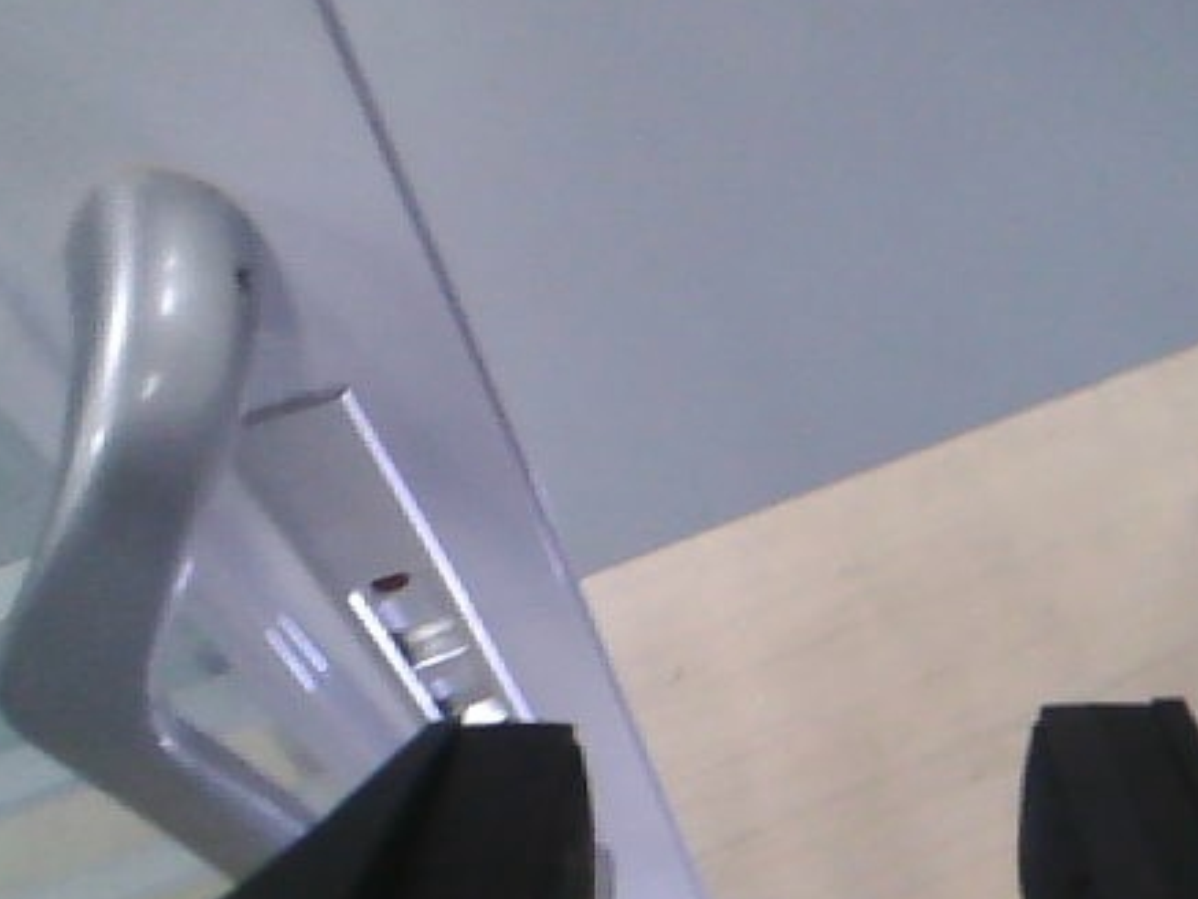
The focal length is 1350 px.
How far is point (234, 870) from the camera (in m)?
0.239
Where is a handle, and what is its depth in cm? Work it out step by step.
Location: (165, 259)
Opposite edges: (107, 184), (157, 824)
Span in the image = √((157 − 107)² + (824 − 184)²) = 642 px
True span ≈ 10.7 cm
Distance from the camera = focal length × true span ÷ span in the image = 1350 × 10.7 ÷ 642 = 22.5 cm
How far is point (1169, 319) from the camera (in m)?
1.503
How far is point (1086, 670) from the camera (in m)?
1.251
